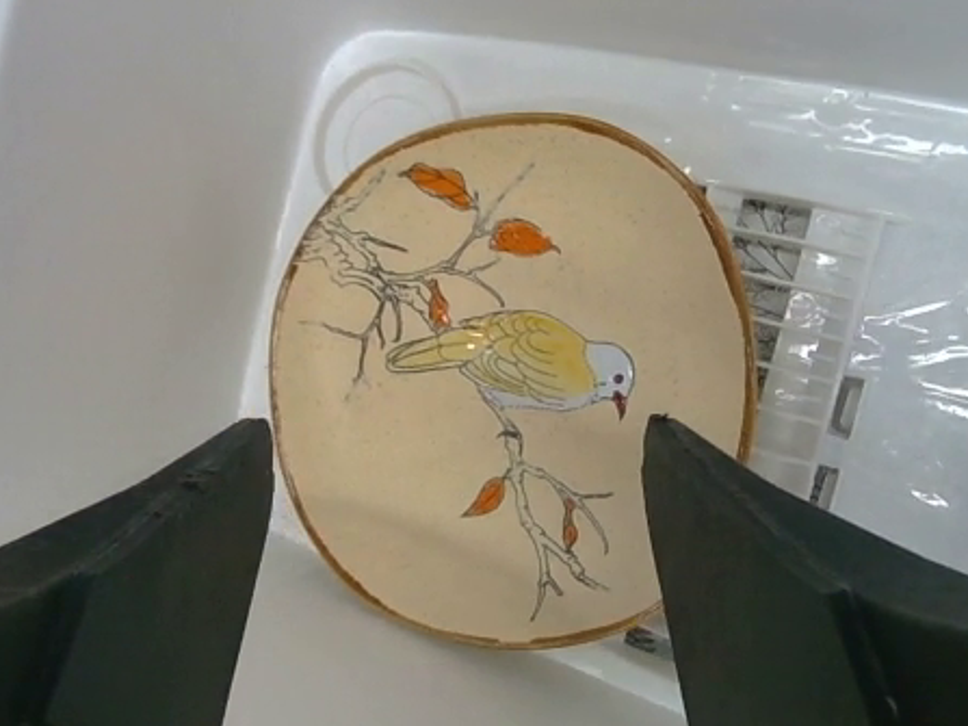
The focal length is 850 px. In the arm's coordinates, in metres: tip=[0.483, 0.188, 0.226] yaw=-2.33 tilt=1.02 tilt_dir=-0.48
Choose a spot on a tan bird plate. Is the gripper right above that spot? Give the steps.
Tan bird plate: at (514, 287)
Where the gripper would land: (662, 420)
Offset right in the picture ≈ -0.055 m
Offset up in the picture ≈ 0.052 m
Picture right, in the arm's axes = (cos(yaw), sin(yaw)) = (cos(-2.33), sin(-2.33)) = (-0.688, -0.725)
Picture up, in the arm's axes = (-sin(yaw), cos(yaw)) = (0.725, -0.688)
Move = offset right · picture right + offset up · picture up = -0.055 · (-0.688, -0.725) + 0.052 · (0.725, -0.688) = (0.076, 0.004) m
New position = tip + move = (0.483, 0.188) + (0.076, 0.004) = (0.559, 0.192) m
Distance to move = √(0.076² + 0.004²) = 0.076 m
Lined up (within 0.02 m)? 0.076 ≥ 0.02, so no
